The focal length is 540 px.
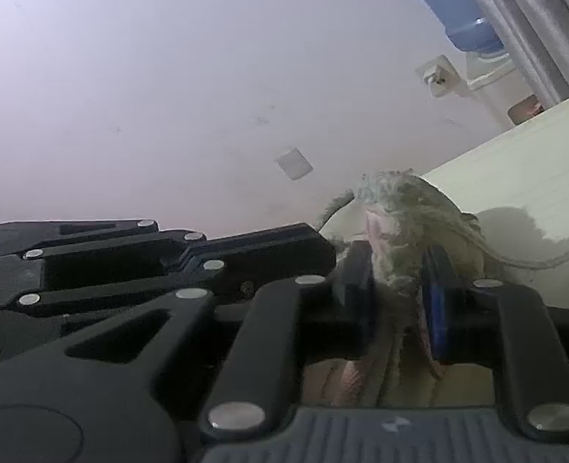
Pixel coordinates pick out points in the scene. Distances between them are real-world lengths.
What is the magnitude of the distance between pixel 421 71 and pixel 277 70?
15.77 inches

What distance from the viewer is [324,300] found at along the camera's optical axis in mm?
101

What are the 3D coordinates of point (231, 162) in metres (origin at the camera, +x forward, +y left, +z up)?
(1.734, 0.171, 0.217)

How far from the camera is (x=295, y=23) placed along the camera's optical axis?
1.347 metres

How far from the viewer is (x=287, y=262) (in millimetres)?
189

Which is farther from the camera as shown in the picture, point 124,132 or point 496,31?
point 124,132

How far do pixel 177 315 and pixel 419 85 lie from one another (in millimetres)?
1364

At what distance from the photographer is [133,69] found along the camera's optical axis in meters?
1.625

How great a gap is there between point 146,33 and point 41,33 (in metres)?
0.463

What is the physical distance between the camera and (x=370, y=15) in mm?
1262

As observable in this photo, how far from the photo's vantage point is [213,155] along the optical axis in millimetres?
1737

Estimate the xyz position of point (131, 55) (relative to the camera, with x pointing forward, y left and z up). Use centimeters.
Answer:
(159.6, 49.5, 52.4)

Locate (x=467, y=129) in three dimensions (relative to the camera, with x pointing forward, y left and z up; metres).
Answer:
(1.378, -0.489, 0.269)

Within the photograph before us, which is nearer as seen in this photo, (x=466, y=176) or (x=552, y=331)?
(x=552, y=331)

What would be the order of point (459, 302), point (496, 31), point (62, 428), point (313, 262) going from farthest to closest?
point (496, 31)
point (313, 262)
point (459, 302)
point (62, 428)

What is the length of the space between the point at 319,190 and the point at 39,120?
113.3cm

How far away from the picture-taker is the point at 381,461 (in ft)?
0.180

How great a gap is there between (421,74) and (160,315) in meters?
1.348

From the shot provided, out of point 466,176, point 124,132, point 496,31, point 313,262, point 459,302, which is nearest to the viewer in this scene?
point 459,302

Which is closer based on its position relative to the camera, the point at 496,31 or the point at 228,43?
the point at 496,31

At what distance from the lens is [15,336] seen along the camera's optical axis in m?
0.137

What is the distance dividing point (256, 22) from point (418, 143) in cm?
55.9

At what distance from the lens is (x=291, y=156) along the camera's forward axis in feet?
5.377
